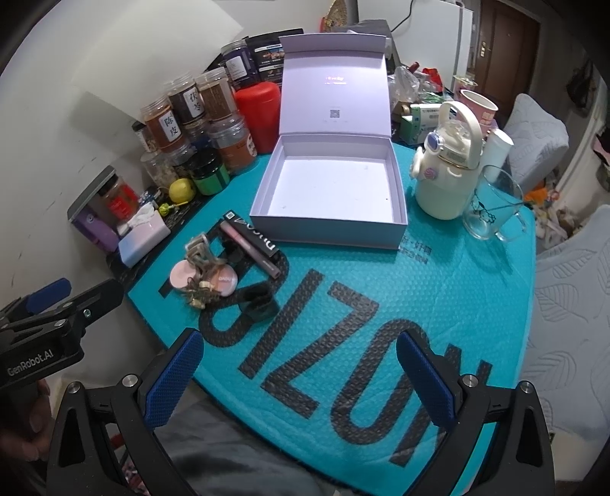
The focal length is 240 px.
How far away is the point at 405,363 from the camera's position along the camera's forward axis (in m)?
0.10

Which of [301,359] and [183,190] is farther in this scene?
[183,190]

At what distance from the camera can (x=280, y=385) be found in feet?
0.85

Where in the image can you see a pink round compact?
(184, 276)

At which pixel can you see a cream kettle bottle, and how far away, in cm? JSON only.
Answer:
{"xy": [450, 172], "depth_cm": 25.6}

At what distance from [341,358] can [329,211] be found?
0.758ft

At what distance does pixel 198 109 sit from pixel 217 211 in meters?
0.21

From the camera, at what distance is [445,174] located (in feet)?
0.88

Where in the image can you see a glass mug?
(492,206)

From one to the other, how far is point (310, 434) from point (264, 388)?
3.18 inches

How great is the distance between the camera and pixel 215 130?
1.281 feet

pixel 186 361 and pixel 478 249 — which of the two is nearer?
pixel 186 361

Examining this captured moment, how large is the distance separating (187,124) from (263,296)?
1.214 ft

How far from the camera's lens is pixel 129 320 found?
57.0 centimetres

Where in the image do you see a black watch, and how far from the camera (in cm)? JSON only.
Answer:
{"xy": [256, 303], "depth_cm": 31.3}

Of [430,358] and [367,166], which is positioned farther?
[367,166]

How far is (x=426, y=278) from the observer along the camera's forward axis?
30.5 centimetres

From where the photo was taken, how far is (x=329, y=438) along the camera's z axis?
217 millimetres

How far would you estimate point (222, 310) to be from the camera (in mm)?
320

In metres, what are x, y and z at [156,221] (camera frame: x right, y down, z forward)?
(-0.284, -0.077, 0.399)

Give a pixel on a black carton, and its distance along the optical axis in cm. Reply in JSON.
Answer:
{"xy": [254, 237], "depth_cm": 34.2}

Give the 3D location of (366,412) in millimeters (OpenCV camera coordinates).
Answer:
(79, 180, 229)
